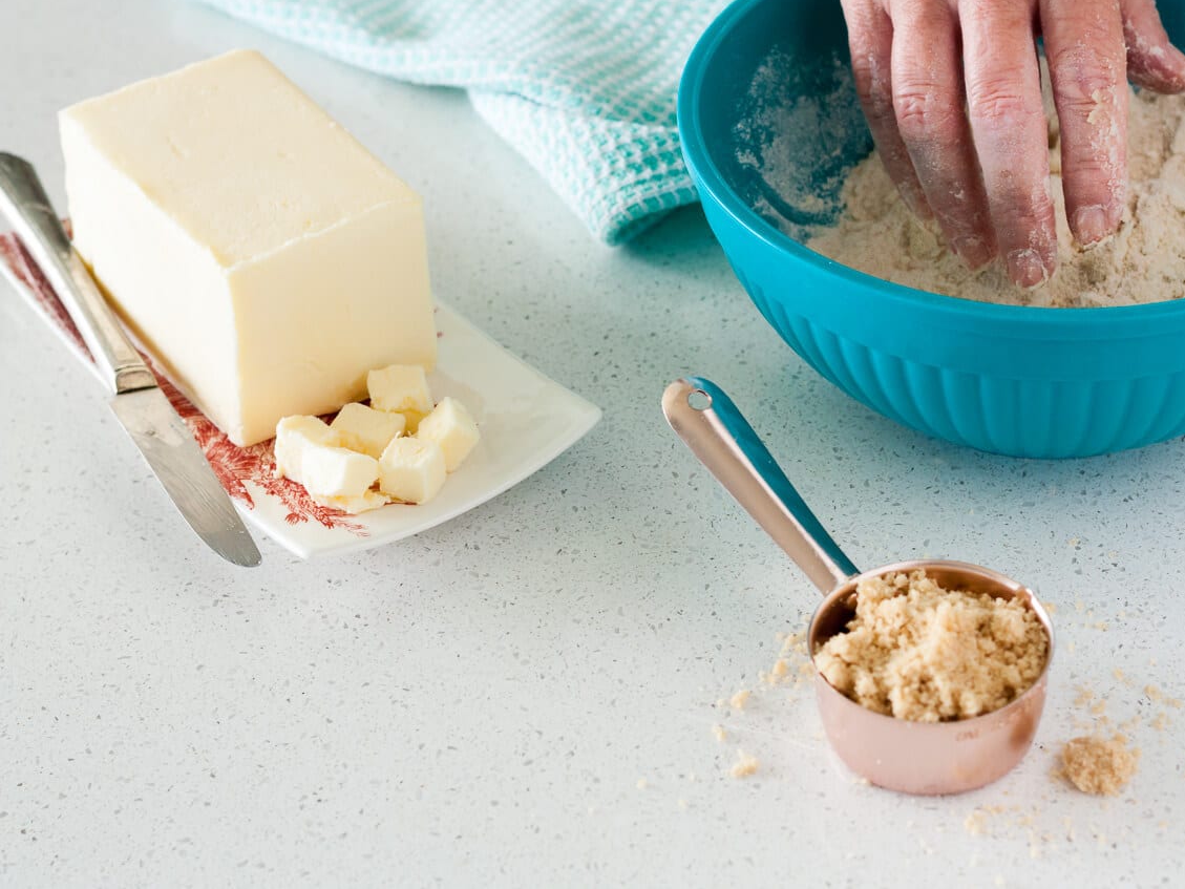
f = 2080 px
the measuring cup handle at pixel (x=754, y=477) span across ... 1.5 cm
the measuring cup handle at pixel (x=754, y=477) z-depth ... 56.9 cm
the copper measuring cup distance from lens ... 54.8 cm
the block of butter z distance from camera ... 60.8 cm
